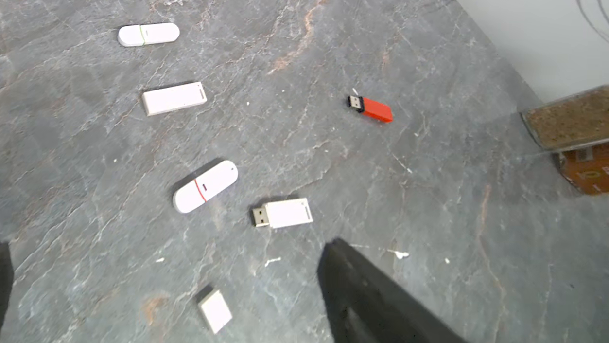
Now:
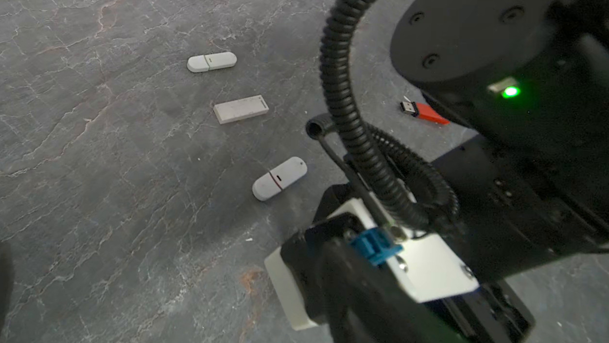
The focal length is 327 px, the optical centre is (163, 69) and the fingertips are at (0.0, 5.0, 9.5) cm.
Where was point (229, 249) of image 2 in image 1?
[135, 272]
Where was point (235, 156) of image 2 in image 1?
[160, 158]
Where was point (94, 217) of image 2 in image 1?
out of view
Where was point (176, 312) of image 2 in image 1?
out of view
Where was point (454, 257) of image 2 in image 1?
out of view
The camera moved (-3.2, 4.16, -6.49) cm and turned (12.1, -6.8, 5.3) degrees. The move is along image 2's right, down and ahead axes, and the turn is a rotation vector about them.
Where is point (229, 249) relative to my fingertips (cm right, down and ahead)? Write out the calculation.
Same point in image 1: (135, 272)
Lens distortion: small
With the camera's turn undone = (135, 272) rotated by (-12.1, 6.8, -5.3) degrees = (198, 384)
Parallax in y = 384 - 249 = 135 px
Pixels from centre = 384 - 69 = 315 px
Depth = (focal length * move down - pixels from centre * move ahead) / parallax = (327 * 4.16 - 315 * (-6.49)) / 135 = (1360.32 - (-2044.35)) / 135 = 3404.67 / 135 = 25.2 cm
Right of the camera: about 5.1 cm
Down from the camera: about 13.0 cm
Offset = (right, down, depth) - fingertips = (5.1, 13.0, 25.2) - (0.0, 5.0, 9.5) = (5.1, 8.0, 15.7) cm
If I closed now, would that point be between the fingertips? no
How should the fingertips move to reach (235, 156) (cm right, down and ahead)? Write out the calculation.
Same point in image 1: (160, 158)
Lens distortion: small
With the camera's turn undone = (160, 158) rotated by (-12.1, 6.8, -5.3) degrees = (213, 237)
Parallax in y = 237 - 156 = 81 px
Pixels from centre = 237 - 69 = 168 px
Depth = (focal length * move down - pixels from centre * move ahead) / parallax = (327 * 4.16 - 168 * (-6.49)) / 81 = (1360.32 - (-1090.32)) / 81 = 2450.64 / 81 = 30.3 cm
Right of the camera: about 6.7 cm
Down from the camera: about 7.6 cm
Offset = (right, down, depth) - fingertips = (6.7, 7.6, 30.3) - (0.0, 5.0, 9.5) = (6.7, 2.6, 20.8) cm
If I closed now, would that point be between the fingertips? no
